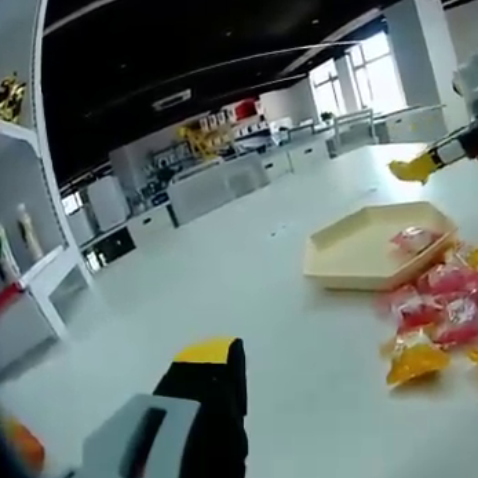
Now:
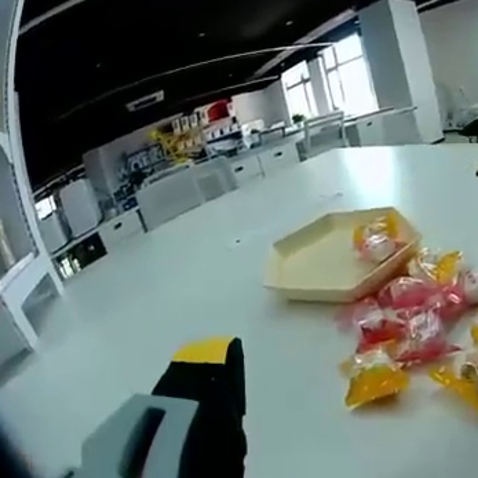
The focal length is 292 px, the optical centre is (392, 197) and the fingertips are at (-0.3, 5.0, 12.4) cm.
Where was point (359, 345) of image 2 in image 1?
[400, 329]
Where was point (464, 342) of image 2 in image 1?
out of view
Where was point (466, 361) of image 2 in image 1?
out of view
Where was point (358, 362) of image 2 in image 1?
[400, 343]
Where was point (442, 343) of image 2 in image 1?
out of view
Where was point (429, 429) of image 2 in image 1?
[464, 405]
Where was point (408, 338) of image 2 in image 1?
[446, 320]
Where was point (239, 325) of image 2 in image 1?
[275, 313]
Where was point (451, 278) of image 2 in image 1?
out of view
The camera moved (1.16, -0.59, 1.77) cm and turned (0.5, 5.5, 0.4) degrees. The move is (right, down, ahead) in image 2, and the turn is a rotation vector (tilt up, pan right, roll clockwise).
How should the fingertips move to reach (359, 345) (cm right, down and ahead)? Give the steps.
Match in image 1: (400, 329)
Lens distortion: too large to triangulate
Depth ≈ 21.7 cm
Right of the camera ≈ -2.7 cm
Down from the camera ≈ 12.2 cm
From the fingertips = (right, down, depth) − fingertips = (-2.7, 12.2, 21.7) − (-0.3, 5.0, 12.4) = (-2.4, 7.2, 9.3) cm
Is that point where the fingertips would close? no
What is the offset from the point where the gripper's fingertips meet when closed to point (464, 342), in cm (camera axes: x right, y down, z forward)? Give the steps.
Match in image 1: out of view, so can't triangulate
Depth ≈ 21.1 cm
Right of the camera ≈ 5.9 cm
Down from the camera ≈ 11.8 cm
From the fingertips = (right, down, depth) − fingertips = (5.9, 11.8, 21.1) − (-0.3, 5.0, 12.4) = (6.2, 6.8, 8.7) cm
Is that point where the fingertips would close? no
